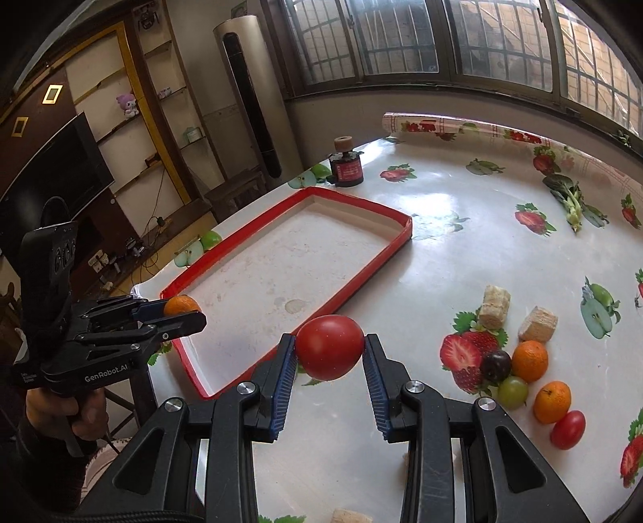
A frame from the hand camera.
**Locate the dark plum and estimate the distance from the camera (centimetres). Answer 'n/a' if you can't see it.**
(x=496, y=365), 15 cm

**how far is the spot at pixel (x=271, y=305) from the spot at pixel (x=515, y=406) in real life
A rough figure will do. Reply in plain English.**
Just about 26 cm.

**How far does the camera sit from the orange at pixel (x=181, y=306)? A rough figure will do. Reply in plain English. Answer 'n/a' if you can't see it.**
Somewhere near 18 cm.

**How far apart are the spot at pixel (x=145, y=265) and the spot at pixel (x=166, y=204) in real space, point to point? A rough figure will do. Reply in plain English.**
About 64 cm.

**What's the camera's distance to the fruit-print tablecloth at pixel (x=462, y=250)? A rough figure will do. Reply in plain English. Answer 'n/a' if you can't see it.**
It's 27 cm away.

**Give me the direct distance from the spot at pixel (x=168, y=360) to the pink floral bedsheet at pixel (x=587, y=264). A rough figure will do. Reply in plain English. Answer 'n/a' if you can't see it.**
n/a

